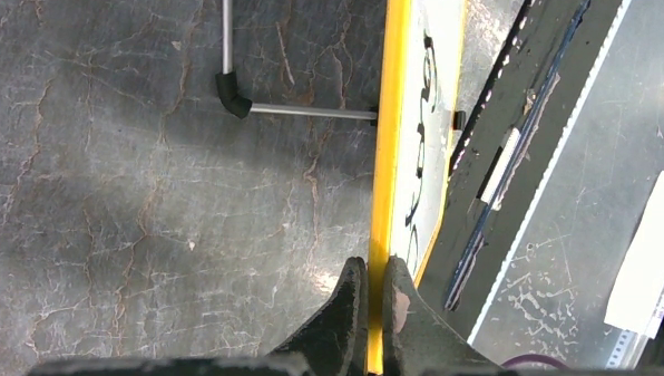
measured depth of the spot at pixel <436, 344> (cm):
8.1
